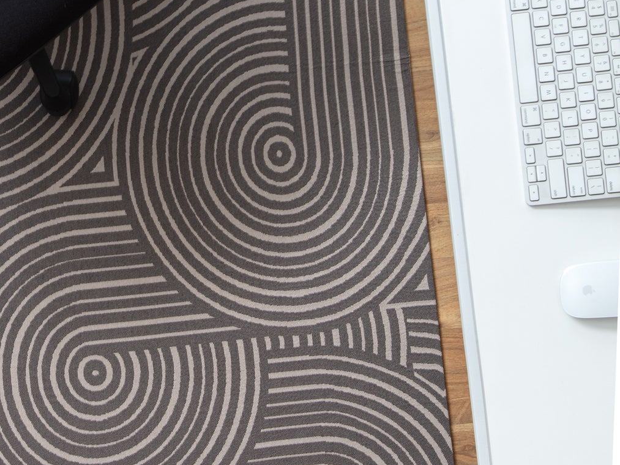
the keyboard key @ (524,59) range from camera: 1.34 m
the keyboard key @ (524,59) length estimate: 0.09 m
